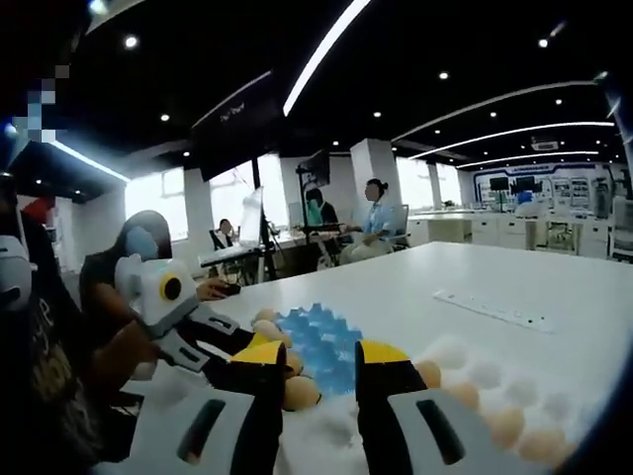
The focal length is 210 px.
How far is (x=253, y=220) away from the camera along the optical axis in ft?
2.803

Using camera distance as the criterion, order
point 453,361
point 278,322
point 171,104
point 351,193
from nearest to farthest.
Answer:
point 453,361 < point 278,322 < point 171,104 < point 351,193

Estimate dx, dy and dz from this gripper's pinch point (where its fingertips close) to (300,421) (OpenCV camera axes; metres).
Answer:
(-0.030, 0.103, 0.008)

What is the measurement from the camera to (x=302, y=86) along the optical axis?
2005mm

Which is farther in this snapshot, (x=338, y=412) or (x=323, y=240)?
(x=323, y=240)

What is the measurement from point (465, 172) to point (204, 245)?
779.3 cm

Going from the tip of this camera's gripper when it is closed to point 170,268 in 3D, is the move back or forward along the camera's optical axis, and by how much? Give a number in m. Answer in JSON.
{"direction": "forward", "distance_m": 0.037}

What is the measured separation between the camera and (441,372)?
16.0 cm

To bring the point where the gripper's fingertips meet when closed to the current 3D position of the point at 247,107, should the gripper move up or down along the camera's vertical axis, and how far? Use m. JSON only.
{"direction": "up", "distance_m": 0.644}

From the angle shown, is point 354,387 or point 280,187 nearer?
point 354,387

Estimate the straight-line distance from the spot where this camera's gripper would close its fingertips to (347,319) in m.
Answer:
0.283

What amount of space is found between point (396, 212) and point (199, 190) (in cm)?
404.9

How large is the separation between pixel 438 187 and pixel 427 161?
845 millimetres

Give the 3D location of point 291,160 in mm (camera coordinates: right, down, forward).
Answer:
(-696, -1990, 4644)

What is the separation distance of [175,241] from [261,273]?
2.997 m

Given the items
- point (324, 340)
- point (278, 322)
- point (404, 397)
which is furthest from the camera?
point (278, 322)

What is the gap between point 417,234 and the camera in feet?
9.906

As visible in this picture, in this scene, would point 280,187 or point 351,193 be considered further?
point 351,193

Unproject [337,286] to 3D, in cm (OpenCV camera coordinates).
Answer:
(5.0, 12.1, 59.0)

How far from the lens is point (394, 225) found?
2.144 metres

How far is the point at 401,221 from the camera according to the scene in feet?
7.051

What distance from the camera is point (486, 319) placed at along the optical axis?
0.265 metres

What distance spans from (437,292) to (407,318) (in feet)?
0.458

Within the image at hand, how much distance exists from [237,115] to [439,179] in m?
6.246

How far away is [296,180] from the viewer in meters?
4.686

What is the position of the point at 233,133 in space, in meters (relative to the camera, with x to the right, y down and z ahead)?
(-0.394, -0.507, 0.791)

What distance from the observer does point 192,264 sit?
3.917 metres
